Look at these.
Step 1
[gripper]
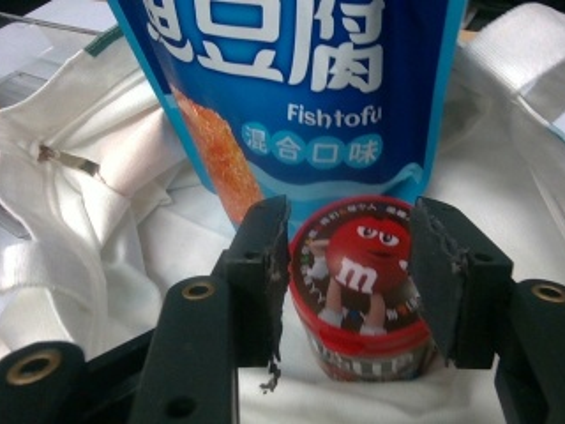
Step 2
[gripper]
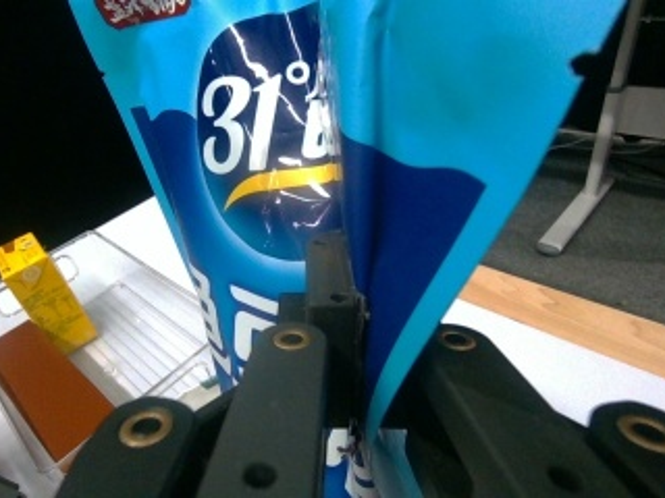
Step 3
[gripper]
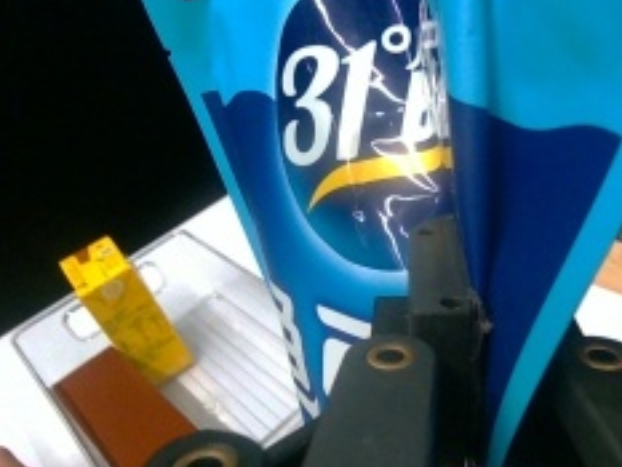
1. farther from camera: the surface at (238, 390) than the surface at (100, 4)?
no
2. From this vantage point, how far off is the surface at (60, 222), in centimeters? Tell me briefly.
133 cm from the camera.
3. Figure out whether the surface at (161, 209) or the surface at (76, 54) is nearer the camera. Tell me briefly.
the surface at (76, 54)
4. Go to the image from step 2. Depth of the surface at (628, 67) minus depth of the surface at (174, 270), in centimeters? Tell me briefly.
It's 85 cm deeper.
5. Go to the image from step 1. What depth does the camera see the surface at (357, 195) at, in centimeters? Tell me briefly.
Estimated at 17 cm.
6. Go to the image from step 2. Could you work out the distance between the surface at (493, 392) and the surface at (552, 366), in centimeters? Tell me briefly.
The distance is about 35 cm.
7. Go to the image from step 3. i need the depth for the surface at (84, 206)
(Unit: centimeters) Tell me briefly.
Estimated at 134 cm.
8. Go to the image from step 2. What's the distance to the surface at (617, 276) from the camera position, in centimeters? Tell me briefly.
About 131 cm.
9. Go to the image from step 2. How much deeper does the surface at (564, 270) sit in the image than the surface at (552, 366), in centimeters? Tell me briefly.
That's about 99 cm.
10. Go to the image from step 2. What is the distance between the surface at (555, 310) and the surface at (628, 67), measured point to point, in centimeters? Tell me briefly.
It comes to 130 cm.
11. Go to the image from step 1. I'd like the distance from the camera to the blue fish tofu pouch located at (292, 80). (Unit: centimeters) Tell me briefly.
It's roughly 14 cm from the lens.
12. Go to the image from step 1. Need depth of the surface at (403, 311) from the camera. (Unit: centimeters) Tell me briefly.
I'd estimate 13 cm.
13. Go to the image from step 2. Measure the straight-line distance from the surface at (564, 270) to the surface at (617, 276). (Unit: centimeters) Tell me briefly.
I get 13 cm.
